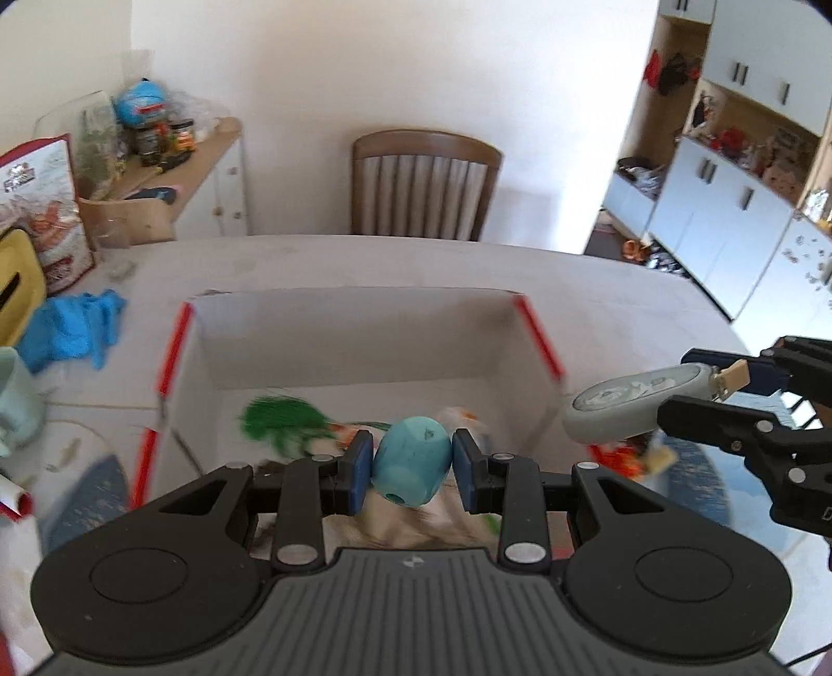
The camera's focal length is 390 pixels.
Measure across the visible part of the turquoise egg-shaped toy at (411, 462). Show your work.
True size ≈ 3.4 cm
Opposite edges: (395, 503), (430, 418)
Size in the image = √((430 − 395)² + (503 − 418)²) = 92 px
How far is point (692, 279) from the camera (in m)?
2.110
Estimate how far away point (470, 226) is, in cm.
125.2
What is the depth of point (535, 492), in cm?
8.2
